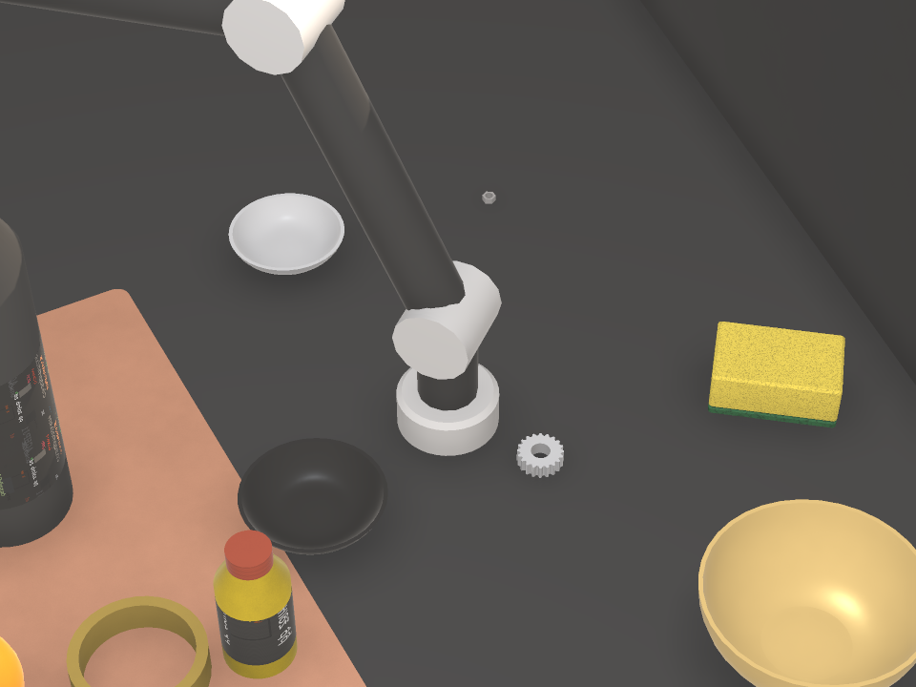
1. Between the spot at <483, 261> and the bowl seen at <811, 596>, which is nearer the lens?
the bowl seen at <811, 596>
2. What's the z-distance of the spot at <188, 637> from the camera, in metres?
approximately 1.31 m
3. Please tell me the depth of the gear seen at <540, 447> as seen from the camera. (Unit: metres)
approximately 1.43 m
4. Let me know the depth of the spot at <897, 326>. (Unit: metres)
approximately 1.49 m
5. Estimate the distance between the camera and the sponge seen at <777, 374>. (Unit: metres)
approximately 1.44 m
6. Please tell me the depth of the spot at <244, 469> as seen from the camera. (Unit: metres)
approximately 1.42 m
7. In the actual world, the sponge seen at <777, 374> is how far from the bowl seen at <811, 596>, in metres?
approximately 0.18 m
